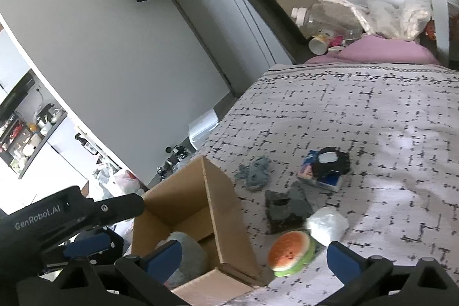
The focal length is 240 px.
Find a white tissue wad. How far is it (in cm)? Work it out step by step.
Position in the image: (327, 225)
Endpoints: (314, 239), (339, 212)
Apparent span = sqrt((339 - 314)^2 + (239 - 212)^2) = 37 px
Actual span ≈ 4.3 cm
Distance = focal length * actual span / apparent span = 240 * 4.3 / 37 = 27.9 cm
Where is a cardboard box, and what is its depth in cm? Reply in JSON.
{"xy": [198, 202], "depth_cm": 41.9}
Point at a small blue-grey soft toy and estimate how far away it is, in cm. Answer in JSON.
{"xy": [254, 173], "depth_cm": 40.5}
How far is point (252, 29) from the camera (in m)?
1.123
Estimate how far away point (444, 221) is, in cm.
20.7
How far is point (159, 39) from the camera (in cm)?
118.8
